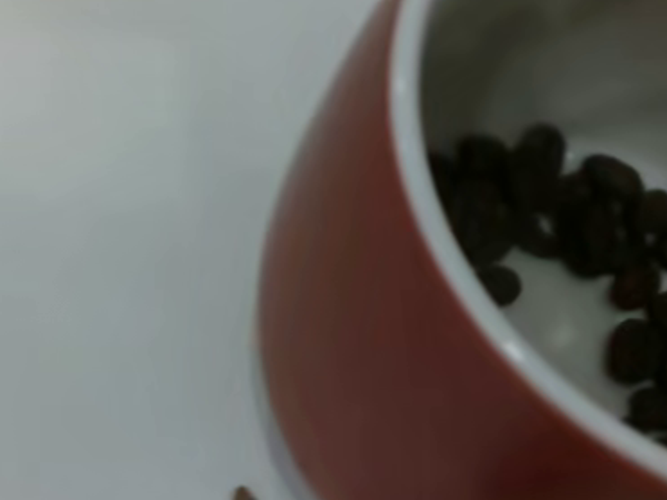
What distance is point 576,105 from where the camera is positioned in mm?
200

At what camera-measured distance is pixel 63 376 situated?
0.606 ft

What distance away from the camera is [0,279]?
0.19 metres

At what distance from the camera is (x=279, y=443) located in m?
0.18

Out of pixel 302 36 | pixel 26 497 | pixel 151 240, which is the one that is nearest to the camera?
pixel 26 497

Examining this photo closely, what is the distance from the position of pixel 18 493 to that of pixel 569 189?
4.40 inches

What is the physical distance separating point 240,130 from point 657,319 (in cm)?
8.4

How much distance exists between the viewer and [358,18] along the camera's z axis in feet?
0.73

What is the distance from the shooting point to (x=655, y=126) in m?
0.20

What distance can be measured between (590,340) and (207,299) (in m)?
0.07

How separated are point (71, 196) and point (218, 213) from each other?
0.03m

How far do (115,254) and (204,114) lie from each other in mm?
33

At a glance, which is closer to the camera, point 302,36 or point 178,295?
point 178,295

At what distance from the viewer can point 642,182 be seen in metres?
0.21

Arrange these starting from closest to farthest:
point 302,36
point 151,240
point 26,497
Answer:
point 26,497
point 151,240
point 302,36

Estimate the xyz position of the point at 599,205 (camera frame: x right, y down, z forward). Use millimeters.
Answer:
(48, -8, 204)

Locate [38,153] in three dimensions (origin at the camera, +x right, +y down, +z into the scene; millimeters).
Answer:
(-54, -18, 200)

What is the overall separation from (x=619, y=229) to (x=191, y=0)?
93 millimetres

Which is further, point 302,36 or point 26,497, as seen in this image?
point 302,36

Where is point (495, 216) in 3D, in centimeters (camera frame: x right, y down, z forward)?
(2.9, -0.6, 20.1)

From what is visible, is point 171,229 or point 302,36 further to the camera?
point 302,36

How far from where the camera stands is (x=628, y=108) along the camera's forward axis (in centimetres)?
20.1

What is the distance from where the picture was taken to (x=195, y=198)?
0.20 metres
